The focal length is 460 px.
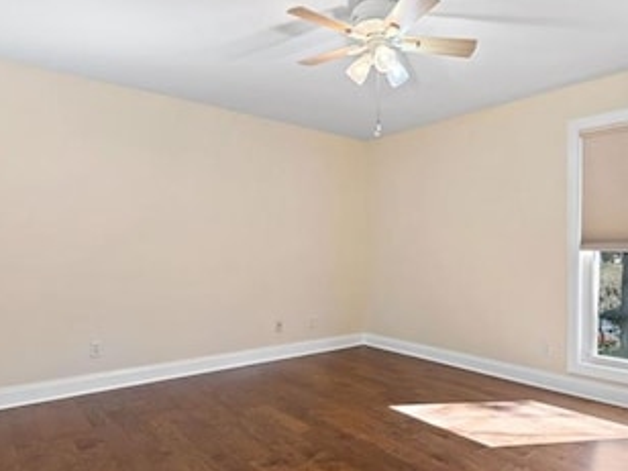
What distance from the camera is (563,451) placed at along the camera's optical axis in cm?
240

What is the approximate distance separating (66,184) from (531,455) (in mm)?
3797

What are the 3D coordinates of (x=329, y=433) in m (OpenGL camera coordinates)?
(0.13, -1.25, -2.87)

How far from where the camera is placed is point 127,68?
147 inches

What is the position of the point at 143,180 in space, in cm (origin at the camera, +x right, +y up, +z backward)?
(-138, 45, -423)

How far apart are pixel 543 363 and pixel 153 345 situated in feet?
10.9

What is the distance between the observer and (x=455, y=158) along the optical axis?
4.47m

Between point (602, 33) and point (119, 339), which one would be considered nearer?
point (602, 33)

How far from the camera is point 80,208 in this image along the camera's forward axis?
3979 millimetres

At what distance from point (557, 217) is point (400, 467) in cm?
239

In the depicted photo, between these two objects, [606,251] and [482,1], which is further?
[606,251]

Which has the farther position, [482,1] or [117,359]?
[117,359]

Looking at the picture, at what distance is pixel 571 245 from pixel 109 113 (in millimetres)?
3874

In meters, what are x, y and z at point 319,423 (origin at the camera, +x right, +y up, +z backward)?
(0.07, -1.26, -3.05)

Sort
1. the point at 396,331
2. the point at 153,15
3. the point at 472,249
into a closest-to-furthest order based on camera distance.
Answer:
the point at 153,15 < the point at 472,249 < the point at 396,331

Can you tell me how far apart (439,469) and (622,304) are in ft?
6.86

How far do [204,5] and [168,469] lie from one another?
8.13ft

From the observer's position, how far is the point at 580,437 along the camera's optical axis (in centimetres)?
257

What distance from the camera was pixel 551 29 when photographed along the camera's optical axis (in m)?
2.63

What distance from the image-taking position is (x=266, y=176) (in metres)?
4.87

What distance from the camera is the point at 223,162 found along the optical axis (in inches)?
182

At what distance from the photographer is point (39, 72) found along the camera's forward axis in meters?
3.85

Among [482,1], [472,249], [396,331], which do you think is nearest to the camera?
[482,1]
